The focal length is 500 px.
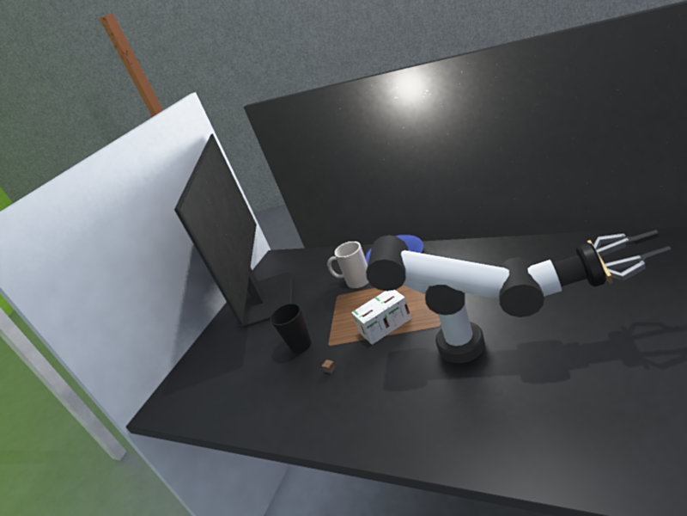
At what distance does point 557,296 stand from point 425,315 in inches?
12.29

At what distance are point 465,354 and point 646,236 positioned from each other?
1.359 ft

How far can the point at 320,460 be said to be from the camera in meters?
1.004

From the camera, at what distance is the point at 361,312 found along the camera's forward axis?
1.233 meters

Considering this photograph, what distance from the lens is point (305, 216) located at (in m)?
1.972

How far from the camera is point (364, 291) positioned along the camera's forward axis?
4.682ft

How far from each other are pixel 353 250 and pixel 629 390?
0.790 m

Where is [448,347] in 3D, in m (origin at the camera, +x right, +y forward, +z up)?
(0.231, 1.097, -0.195)

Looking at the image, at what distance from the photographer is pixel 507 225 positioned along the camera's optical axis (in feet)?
5.453

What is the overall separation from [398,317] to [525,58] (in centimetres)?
77.3

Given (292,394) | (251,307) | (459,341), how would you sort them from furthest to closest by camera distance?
(251,307) → (292,394) → (459,341)

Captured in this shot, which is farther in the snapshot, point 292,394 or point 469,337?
point 292,394

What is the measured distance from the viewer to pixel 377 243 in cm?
103.9

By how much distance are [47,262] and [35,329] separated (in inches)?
5.87

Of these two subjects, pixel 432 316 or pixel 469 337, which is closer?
pixel 469 337

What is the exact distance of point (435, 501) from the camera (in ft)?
5.229

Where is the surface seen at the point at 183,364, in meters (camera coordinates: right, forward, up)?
(-0.455, 1.422, -0.301)

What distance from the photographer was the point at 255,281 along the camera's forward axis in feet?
5.003

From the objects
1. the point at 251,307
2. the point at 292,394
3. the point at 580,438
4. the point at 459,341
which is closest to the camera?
the point at 580,438

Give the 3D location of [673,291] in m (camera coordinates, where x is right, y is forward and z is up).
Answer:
(0.704, 1.067, -0.072)

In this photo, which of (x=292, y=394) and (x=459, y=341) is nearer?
(x=459, y=341)

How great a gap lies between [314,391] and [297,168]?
0.938 metres

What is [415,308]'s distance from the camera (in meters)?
1.293
